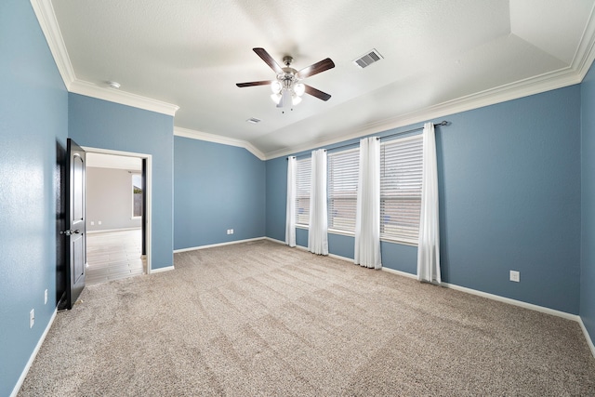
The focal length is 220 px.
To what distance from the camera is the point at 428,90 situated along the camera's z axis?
2.93 m

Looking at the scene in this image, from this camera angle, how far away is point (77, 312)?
2447 millimetres

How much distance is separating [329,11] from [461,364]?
3.02 m

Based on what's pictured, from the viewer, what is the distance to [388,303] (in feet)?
8.81

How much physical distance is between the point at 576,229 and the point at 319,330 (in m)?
2.89

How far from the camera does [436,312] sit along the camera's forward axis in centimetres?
246

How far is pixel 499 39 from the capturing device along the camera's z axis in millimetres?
2057

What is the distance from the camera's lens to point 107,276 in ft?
11.8

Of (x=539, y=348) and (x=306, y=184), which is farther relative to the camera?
(x=306, y=184)

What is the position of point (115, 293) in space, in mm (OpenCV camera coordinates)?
(-2447, 1277, 2961)

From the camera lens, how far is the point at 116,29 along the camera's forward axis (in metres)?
2.10

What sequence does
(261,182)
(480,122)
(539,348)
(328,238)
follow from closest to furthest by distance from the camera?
(539,348) → (480,122) → (328,238) → (261,182)

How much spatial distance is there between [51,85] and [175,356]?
297 cm

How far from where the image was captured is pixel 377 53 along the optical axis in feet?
7.64

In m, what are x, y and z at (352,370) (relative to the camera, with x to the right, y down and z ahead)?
(0.41, 1.29, 1.65)

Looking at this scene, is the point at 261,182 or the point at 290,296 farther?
the point at 261,182

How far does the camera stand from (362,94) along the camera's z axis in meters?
3.23

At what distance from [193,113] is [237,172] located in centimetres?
210

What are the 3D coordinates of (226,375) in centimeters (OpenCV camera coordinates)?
(-52, 128, 159)

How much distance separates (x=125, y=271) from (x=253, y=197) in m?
3.36

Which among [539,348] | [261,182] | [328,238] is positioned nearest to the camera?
[539,348]

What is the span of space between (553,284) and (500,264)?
1.46 feet

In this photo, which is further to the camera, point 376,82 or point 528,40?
point 376,82
